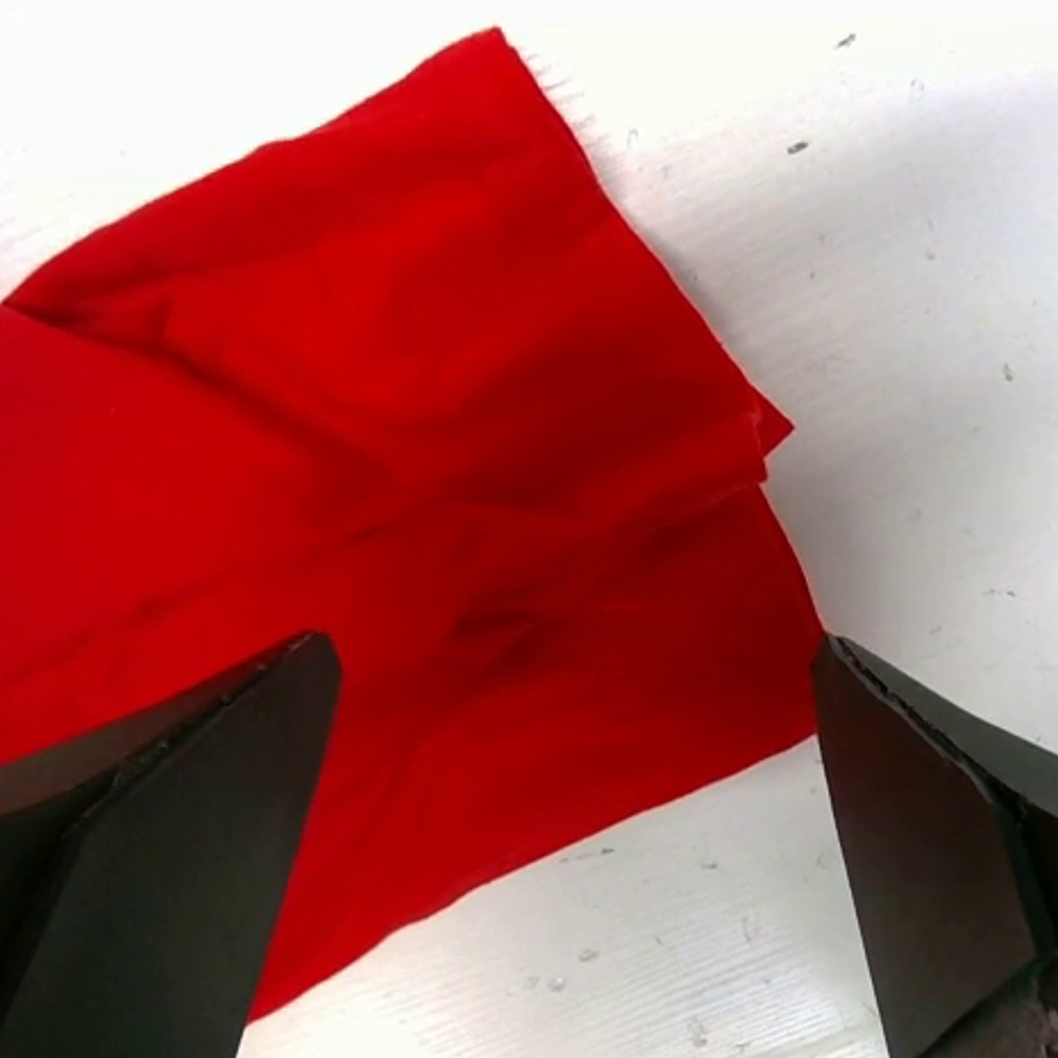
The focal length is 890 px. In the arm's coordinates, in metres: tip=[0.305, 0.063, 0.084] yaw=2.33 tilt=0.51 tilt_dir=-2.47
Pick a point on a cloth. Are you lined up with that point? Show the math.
Cloth: pixel (375, 391)
Where the gripper would land: (572, 513)
Error right in the image ≈ -0.044 m
Error up in the image ≈ 0.031 m
Image right, in the arm's axes = (cos(yaw), sin(yaw)) = (cos(2.33), sin(2.33)) = (-0.688, 0.725)
Image up, in the arm's axes = (-sin(yaw), cos(yaw)) = (-0.725, -0.688)
Move = error right · image right + error up · image up = -0.044 · (-0.688, 0.725) + 0.031 · (-0.725, -0.688) = (0.008, -0.053) m
Goal = tip + move = (0.305, 0.063) + (0.008, -0.053) = (0.313, 0.010) m
Length of the move = √(0.008² + (-0.053)²) = 0.054 m
Lined up (within 0.02 m)? 0.054 ≥ 0.02, so no
